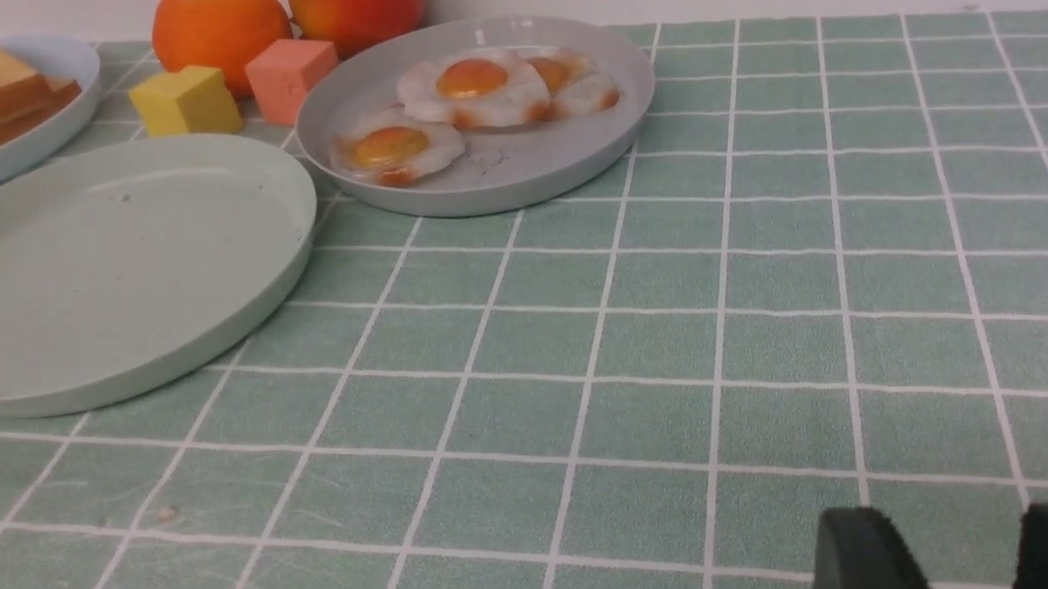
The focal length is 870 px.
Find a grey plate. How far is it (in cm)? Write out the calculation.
Pixel: (519, 167)
Edge pixels: (299, 137), (653, 96)
Apparent size = sqrt((653 - 299)^2 + (137 - 96)^2) = 356 px
Actual size: about 18.3 cm
Distance from the camera = focal length * actual size / apparent size = 870 * 18.3 / 356 = 44.7 cm
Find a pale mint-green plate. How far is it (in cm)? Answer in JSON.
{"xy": [138, 249], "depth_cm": 41.5}
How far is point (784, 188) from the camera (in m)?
0.404
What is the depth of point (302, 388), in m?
0.339
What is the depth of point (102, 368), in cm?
35.4
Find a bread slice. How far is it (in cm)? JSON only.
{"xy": [9, 93], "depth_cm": 48.4}
